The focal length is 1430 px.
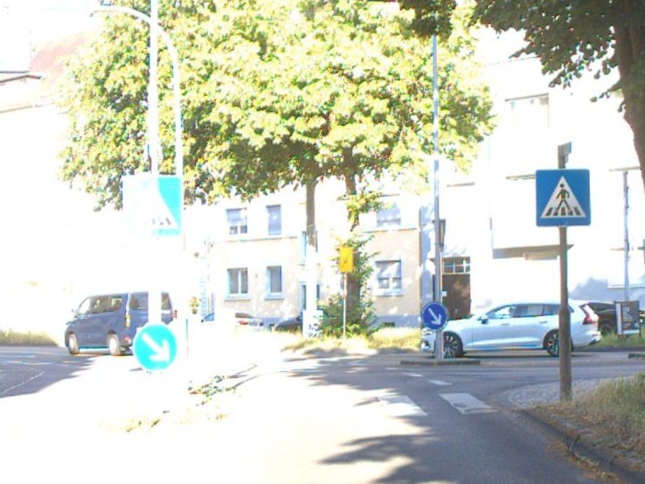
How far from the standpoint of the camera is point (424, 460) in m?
13.7

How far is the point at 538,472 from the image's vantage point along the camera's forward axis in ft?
42.3

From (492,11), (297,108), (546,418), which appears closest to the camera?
(546,418)

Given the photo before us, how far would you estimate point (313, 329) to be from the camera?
4964 centimetres

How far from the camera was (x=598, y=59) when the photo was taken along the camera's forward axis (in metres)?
18.6

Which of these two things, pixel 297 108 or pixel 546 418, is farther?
pixel 297 108

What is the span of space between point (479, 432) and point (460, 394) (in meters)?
5.91

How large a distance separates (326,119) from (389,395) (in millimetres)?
21365

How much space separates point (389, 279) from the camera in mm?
66922

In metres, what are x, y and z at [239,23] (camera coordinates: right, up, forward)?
(-2.73, 6.82, 47.35)

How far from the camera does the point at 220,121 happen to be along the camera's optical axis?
46837 mm

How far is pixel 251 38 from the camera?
47694mm

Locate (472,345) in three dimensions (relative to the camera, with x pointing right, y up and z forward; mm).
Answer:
(3946, -2606, 37566)

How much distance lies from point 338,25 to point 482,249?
19.7 m

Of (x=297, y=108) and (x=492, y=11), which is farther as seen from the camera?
(x=297, y=108)

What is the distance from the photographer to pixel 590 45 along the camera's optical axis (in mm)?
18160

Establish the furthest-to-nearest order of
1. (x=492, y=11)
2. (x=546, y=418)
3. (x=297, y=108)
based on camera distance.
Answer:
(x=297, y=108) > (x=492, y=11) > (x=546, y=418)

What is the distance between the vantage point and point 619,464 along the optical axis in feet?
41.5

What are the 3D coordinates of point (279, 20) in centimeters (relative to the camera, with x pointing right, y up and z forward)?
(-144, 699, 4783)

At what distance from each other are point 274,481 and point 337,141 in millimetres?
31204

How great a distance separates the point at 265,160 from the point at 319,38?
4977mm

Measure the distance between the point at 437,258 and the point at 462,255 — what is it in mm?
1806
